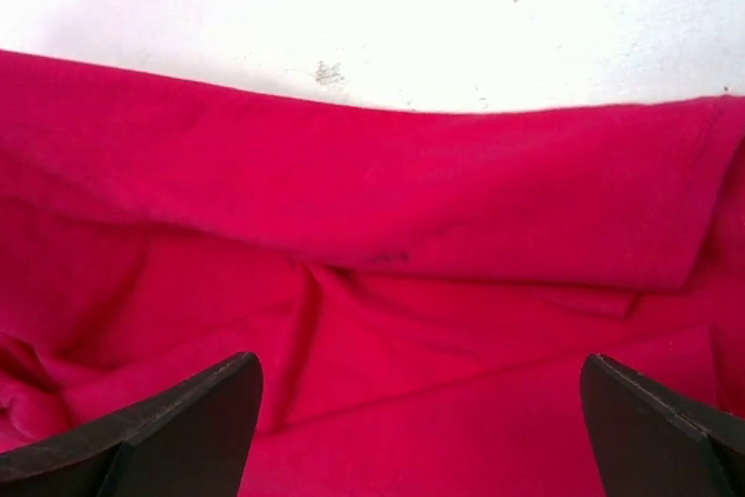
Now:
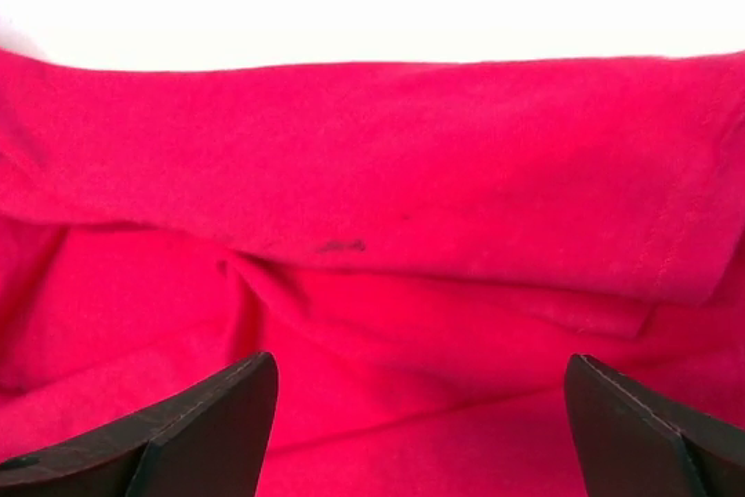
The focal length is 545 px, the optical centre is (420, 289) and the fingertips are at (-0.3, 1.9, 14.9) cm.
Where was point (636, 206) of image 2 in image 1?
[623, 218]
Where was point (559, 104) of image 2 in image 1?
[561, 143]
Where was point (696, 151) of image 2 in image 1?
[668, 174]
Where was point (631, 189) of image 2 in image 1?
[618, 205]
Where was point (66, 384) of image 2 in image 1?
[155, 359]
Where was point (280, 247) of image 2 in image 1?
[338, 257]
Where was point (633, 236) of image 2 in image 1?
[621, 241]
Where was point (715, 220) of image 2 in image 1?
[683, 226]
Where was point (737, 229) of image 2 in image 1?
[700, 234]
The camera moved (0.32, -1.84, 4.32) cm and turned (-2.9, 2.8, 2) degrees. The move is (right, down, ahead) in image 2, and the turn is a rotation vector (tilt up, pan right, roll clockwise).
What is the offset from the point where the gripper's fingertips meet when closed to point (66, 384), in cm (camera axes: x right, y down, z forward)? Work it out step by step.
In image 1: (155, 359)
Lens distortion: small
With the camera's turn undone = (155, 359) rotated by (2.9, -2.8, -2) degrees = (125, 342)
Disparity in x = 125 − 66 = 59 px
Pixels from centre = 125 − 420 = -295 px
Depth = (focal length × move right − pixels from centre × move ahead) / disparity = (545 × 0.32 − (-295) × 4.32) / 59 = (174.4 − (-1274.4)) / 59 = 1448.8 / 59 = 24.6 cm
Right of the camera ≈ -16.2 cm
Down from the camera ≈ 4.3 cm
From the fingertips = (right, down, depth) − fingertips = (-16.2, 4.3, 24.6) − (-0.3, 1.9, 14.9) = (-15.9, 2.4, 9.7) cm
Between the fingers? no
